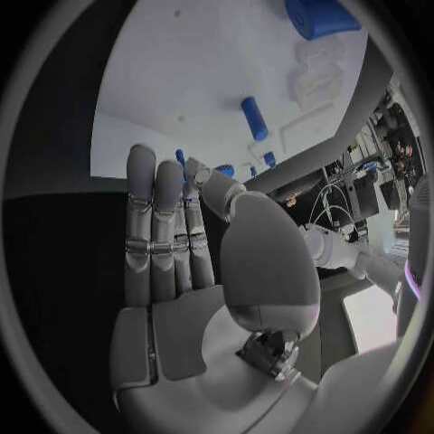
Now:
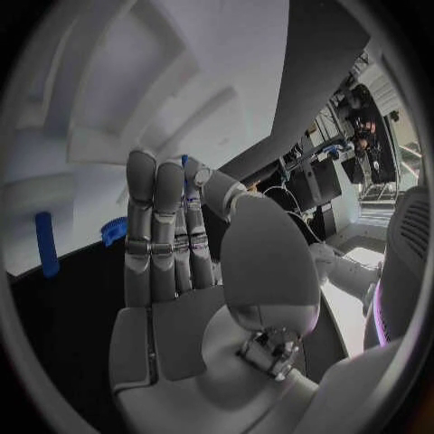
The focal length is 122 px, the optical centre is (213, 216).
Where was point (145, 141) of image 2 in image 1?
[298, 109]
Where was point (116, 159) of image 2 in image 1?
[285, 109]
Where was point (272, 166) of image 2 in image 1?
[315, 177]
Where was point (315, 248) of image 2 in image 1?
[357, 242]
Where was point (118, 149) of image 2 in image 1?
[291, 105]
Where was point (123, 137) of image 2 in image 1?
[297, 101]
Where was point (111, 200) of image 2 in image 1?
[251, 139]
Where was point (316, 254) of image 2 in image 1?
[359, 246]
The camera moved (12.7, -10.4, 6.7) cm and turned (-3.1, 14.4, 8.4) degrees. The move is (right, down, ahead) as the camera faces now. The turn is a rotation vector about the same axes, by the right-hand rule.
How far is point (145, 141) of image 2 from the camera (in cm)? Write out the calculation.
In image 1: (298, 109)
Lens distortion: too large to triangulate
Depth by eye ≈ 8.1 cm
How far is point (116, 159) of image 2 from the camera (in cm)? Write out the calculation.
In image 1: (285, 109)
Lens distortion: too large to triangulate
Depth by eye ≈ 7.5 cm
